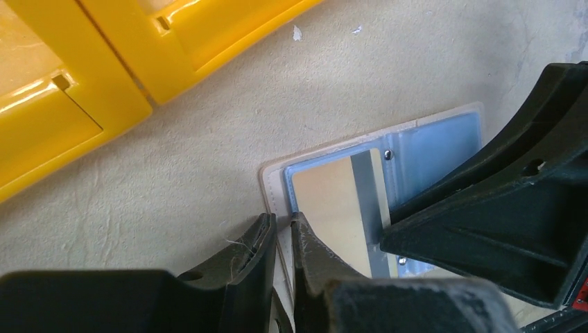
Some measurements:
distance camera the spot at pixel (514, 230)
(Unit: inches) 5.5 in.
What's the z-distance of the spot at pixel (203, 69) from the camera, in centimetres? 9.8 cm.
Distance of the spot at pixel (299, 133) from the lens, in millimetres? 154 mm.
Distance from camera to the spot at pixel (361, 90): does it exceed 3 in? Yep.
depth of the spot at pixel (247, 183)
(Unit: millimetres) 146 mm.
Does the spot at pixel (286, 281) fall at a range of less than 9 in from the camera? Yep.
